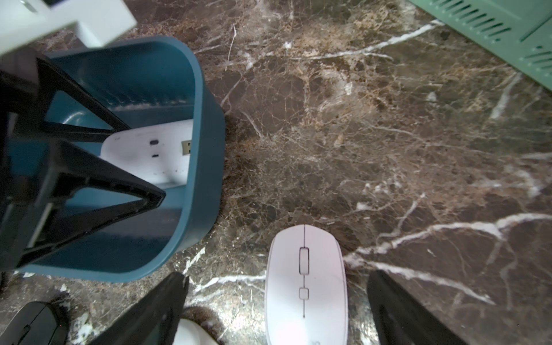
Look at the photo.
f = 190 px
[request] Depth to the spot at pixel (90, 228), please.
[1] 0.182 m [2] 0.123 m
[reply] 2
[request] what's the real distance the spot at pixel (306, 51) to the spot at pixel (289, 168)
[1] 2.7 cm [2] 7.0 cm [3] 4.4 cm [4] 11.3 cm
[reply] 4
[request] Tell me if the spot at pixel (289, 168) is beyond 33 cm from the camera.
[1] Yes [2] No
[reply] 2
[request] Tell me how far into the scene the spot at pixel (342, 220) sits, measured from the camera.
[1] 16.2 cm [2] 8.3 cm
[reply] 1
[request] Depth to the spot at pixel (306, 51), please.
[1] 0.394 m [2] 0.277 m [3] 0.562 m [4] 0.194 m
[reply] 4
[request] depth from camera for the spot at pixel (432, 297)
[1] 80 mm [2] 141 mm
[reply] 2
